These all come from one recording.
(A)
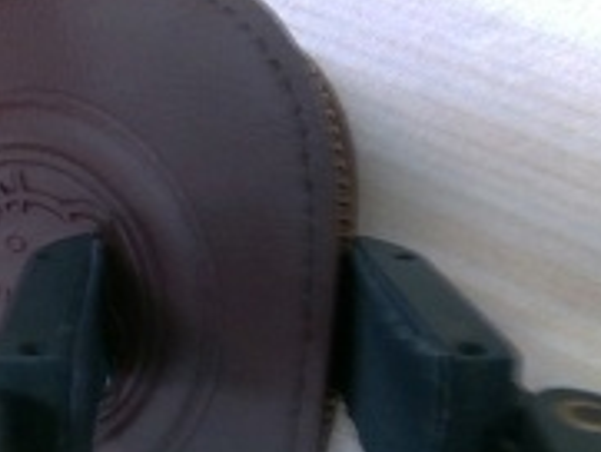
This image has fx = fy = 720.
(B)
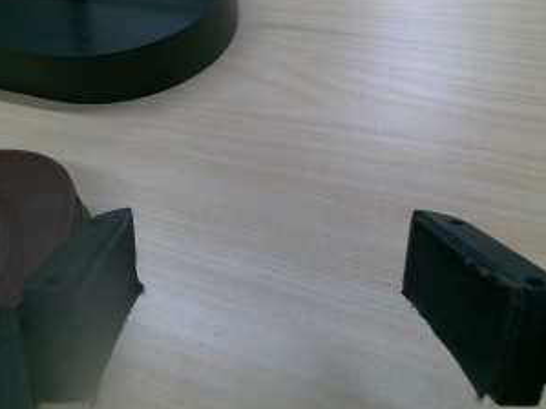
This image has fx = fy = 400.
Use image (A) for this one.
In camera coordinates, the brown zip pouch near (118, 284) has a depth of ninety-one millimetres.
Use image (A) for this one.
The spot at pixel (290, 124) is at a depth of ninety-seven millimetres.
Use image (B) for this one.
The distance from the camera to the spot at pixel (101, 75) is one hundred eighty-six millimetres.
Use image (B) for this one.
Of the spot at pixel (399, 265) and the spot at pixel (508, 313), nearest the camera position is the spot at pixel (508, 313).
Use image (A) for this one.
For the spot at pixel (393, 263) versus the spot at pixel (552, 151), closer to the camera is the spot at pixel (393, 263).
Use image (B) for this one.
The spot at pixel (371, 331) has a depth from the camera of one hundred forty-four millimetres.
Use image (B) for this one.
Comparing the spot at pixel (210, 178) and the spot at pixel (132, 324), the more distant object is the spot at pixel (210, 178).
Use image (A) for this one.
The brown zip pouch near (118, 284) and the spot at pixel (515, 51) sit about sixty-eight millimetres from each other.
